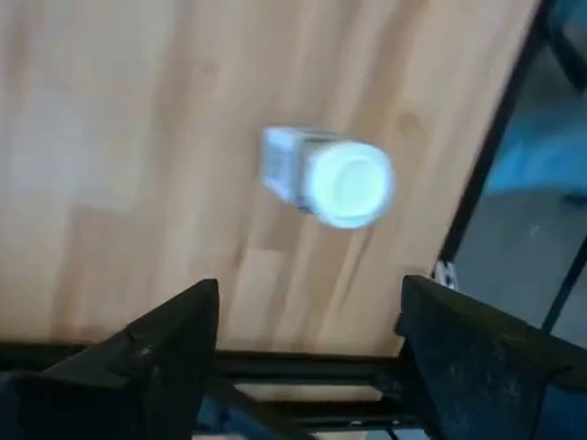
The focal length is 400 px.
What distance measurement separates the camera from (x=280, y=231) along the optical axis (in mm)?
318

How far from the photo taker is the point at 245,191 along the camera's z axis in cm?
29.7

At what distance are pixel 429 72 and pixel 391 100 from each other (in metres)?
0.038

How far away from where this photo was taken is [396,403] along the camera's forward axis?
15.71 inches

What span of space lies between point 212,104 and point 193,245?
0.104m

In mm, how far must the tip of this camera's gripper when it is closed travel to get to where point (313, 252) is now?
226

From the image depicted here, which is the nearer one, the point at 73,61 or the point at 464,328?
the point at 464,328

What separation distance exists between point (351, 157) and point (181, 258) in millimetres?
161

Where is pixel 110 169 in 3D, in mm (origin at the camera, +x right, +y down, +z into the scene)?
(-123, -34, 259)

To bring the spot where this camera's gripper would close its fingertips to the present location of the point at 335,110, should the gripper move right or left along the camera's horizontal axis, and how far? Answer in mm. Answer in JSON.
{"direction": "right", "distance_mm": 28}

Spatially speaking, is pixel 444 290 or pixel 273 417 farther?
pixel 273 417

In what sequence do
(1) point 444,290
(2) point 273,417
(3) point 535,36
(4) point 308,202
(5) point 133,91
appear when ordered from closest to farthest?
(1) point 444,290 < (4) point 308,202 < (5) point 133,91 < (2) point 273,417 < (3) point 535,36

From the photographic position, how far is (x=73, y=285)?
0.276m

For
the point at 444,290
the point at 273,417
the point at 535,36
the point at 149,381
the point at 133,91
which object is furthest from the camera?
the point at 535,36

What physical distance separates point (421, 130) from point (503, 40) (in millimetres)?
96

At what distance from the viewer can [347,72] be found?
11.53 inches

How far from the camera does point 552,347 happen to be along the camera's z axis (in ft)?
0.218

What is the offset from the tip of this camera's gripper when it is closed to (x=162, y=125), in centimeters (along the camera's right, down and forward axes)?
(-9.2, -8.4, 15.2)

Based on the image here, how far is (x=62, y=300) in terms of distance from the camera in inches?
10.91

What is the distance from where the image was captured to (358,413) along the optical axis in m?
0.399

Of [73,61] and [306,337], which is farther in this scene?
[306,337]

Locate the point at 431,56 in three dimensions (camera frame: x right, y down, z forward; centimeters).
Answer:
(10.5, -12.6, 31.1)

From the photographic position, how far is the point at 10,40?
8.60 inches

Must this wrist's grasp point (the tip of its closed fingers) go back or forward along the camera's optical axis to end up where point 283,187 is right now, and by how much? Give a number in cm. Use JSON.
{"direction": "forward", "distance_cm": 14.4}

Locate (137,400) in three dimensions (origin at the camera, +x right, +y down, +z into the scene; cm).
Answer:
(-2.3, 2.7, 5.7)

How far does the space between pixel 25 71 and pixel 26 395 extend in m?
0.256

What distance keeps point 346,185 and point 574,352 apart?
0.145 meters
